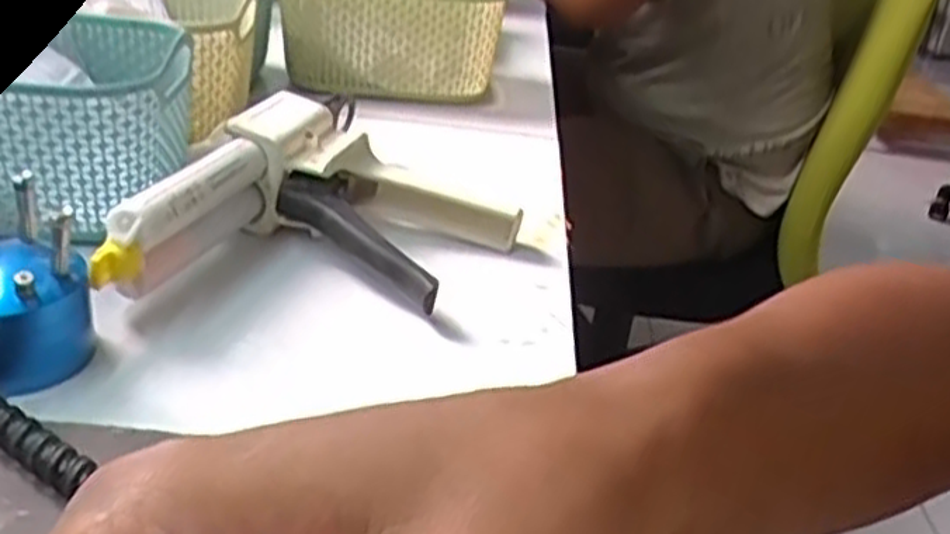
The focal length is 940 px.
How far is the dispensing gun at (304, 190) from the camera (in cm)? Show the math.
Opposite edges: (112, 209), (521, 228)
Physical size ≈ 19.4 cm
Apparent size = √((521 - 112)² + (228 - 209)²) = 409 px
Distance = focal length · physical size / apparent size = 940 · 19.4 / 409 = 44.6 cm
